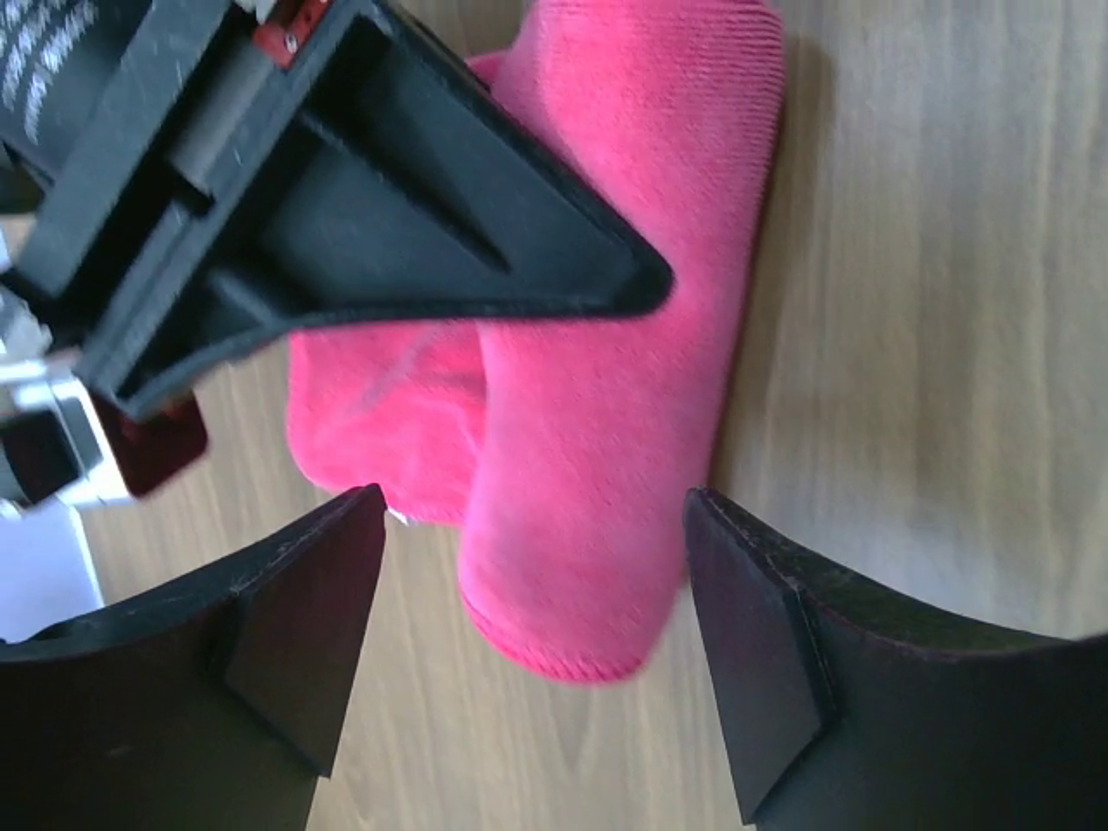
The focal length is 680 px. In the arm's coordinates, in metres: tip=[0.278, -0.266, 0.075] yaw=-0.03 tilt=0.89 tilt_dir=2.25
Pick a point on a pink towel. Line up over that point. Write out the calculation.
Pink towel: pixel (655, 94)
Going straight down, the gripper lands at: (583, 476)
Error right in the picture ≈ 0.013 m
Error up in the picture ≈ 0.084 m
Picture right, in the arm's axes = (cos(yaw), sin(yaw)) = (cos(-0.03), sin(-0.03)) = (1.000, -0.030)
Picture up, in the arm's axes = (-sin(yaw), cos(yaw)) = (0.030, 1.000)
Move = error right × picture right + error up × picture up = 0.013 × (1.000, -0.030) + 0.084 × (0.030, 1.000) = (0.016, 0.084) m
New position = tip + move = (0.278, -0.266) + (0.016, 0.084) = (0.294, -0.182) m
Length of the move = √(0.016² + 0.084²) = 0.086 m
Lined up before moving (within 0.02 m)? 0.086 ≥ 0.02, so no
